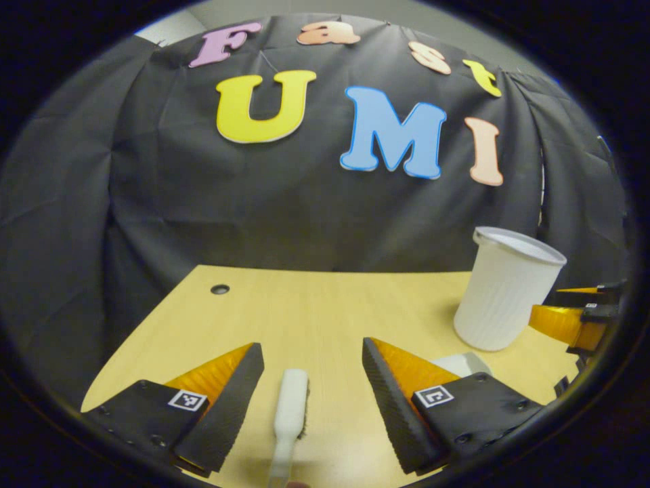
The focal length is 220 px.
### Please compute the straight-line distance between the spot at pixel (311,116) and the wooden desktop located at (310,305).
~51.1 centimetres

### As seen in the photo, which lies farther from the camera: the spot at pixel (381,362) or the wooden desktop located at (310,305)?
The wooden desktop located at (310,305)

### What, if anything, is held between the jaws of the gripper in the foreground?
Nothing is held

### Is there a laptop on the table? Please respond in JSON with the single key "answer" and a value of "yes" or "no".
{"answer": "no"}

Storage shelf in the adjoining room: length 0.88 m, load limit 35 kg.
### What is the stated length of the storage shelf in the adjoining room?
0.88 m

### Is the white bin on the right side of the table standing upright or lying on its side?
The white bin is standing upright.

